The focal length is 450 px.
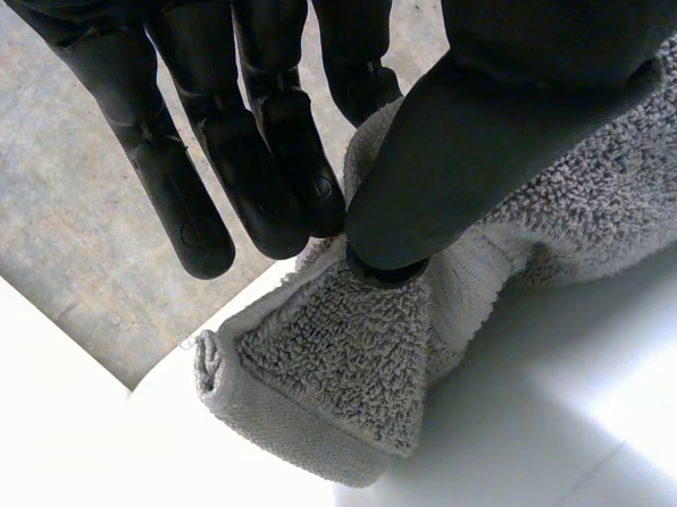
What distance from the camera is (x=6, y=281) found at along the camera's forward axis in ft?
1.856

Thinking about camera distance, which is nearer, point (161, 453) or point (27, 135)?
point (161, 453)

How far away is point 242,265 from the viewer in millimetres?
646

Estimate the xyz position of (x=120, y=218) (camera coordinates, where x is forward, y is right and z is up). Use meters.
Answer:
(0.593, -0.292, 0.047)

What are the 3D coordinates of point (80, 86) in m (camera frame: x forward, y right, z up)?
(0.556, -0.324, 0.209)

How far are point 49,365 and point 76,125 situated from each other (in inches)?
11.77

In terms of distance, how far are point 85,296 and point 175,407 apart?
0.259 metres

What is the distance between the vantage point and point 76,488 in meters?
0.403

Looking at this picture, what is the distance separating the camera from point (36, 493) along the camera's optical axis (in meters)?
0.371

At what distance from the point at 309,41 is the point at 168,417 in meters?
0.508

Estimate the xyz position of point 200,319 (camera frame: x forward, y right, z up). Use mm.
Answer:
(643, -201, -96)

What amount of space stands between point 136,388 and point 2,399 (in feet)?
0.599

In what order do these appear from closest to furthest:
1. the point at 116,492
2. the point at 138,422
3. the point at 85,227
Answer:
the point at 116,492, the point at 138,422, the point at 85,227

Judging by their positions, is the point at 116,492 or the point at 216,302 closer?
the point at 116,492

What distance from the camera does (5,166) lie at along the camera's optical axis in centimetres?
54.7

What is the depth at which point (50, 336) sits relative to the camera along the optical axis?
55.6cm

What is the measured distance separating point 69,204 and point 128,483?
0.372 meters

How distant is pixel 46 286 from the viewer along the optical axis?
0.582m

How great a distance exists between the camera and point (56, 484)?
15.41 inches

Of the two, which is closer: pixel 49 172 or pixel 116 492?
pixel 116 492

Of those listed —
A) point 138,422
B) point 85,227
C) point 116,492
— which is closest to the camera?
point 116,492

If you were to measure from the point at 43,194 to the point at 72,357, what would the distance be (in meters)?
0.212

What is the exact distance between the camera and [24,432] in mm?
411
